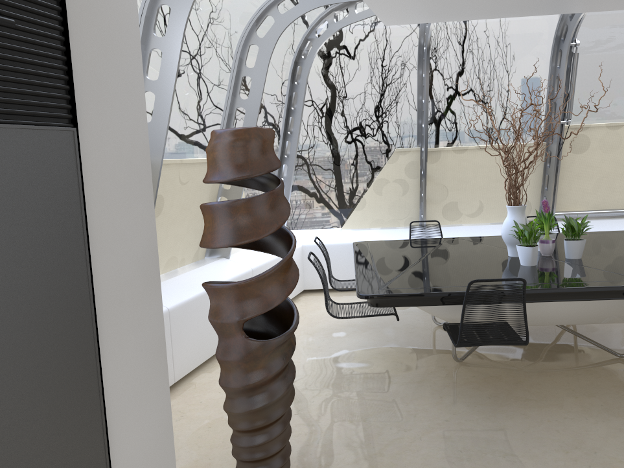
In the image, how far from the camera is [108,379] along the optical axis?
2054 millimetres

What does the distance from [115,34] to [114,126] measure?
1.11 feet

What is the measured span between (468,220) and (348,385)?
12.8 feet

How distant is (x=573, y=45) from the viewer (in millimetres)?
6353

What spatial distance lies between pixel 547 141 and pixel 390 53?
7.30 ft

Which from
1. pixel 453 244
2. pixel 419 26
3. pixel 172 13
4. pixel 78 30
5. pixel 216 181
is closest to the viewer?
pixel 78 30

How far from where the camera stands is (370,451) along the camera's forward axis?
3.27 m

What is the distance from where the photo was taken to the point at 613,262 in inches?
175

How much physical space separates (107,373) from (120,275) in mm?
350

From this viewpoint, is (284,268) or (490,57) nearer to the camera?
(284,268)

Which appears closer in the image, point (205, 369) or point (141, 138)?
point (141, 138)

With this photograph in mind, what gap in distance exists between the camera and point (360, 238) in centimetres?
716

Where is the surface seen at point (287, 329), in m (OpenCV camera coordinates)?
(-0.13, 0.51, 3.06)

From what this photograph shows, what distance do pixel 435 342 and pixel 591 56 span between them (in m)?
4.02

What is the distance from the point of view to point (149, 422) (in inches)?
90.2

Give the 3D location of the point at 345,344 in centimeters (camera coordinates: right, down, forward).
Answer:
(30, 99, 517)

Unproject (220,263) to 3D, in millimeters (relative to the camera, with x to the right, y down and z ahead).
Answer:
(-885, 285, 5564)

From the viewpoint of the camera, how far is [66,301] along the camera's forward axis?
183 cm

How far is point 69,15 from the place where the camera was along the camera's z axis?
6.16 feet

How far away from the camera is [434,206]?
742 centimetres

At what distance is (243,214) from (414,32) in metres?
4.65

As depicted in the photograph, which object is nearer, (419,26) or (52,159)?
(52,159)

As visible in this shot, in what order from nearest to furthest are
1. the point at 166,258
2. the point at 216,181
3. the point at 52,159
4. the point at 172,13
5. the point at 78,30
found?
the point at 52,159 → the point at 78,30 → the point at 216,181 → the point at 172,13 → the point at 166,258
